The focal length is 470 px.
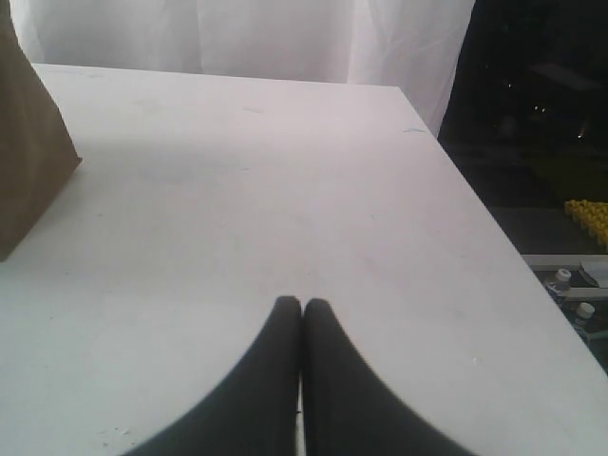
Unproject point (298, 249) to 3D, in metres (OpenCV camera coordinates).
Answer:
(-0.003, 0.035, 0.391)

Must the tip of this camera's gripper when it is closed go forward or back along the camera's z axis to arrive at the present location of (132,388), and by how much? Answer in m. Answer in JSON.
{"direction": "forward", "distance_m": 0.157}

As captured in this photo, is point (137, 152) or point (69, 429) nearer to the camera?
point (69, 429)

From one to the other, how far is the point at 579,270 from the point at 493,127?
3.144ft

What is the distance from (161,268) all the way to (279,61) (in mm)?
541

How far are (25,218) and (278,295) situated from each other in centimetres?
21.7

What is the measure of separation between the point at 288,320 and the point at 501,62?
2.265 metres

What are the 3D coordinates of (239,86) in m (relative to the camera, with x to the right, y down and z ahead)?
(-0.092, -0.177, 0.689)

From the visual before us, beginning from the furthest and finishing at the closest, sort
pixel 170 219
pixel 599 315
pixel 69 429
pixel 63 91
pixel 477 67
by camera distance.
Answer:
pixel 477 67 → pixel 599 315 → pixel 63 91 → pixel 170 219 → pixel 69 429

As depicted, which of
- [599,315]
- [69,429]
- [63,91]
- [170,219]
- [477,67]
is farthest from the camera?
[477,67]

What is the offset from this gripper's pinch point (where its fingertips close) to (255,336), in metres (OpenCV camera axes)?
(-0.031, 0.055, 0.193)

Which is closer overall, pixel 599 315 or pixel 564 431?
pixel 564 431

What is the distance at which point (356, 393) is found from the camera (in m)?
0.075

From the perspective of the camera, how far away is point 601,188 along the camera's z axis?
1.972 meters

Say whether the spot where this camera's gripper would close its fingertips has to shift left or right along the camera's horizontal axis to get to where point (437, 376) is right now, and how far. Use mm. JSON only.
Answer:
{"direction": "right", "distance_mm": 85}

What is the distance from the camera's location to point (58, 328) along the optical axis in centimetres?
30.9

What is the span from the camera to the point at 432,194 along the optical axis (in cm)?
47.8

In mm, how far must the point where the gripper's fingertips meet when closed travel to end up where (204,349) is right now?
202

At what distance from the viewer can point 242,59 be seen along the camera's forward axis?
2.622ft

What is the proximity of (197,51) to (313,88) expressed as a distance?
22.4 cm

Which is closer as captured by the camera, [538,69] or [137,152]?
[137,152]

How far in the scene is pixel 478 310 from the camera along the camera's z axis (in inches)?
13.66

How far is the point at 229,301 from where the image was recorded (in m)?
0.338

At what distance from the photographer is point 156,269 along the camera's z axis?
0.360 meters

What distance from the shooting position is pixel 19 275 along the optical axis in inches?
13.55

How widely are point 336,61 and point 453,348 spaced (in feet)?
2.015

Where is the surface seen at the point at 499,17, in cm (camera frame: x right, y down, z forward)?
(81.4, -78.5, 195.8)
